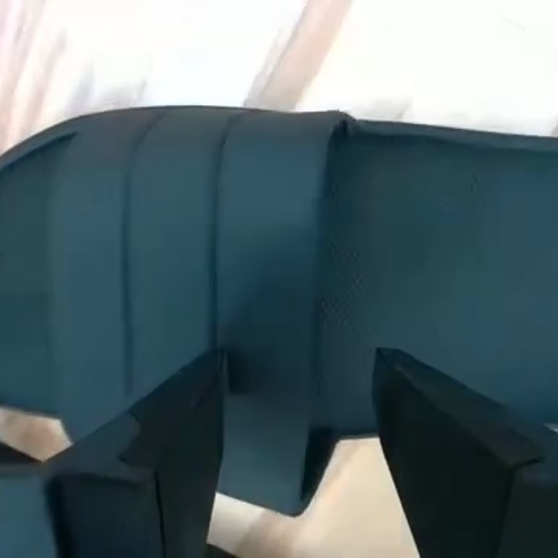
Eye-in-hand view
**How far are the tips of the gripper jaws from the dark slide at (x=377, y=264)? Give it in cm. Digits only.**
4

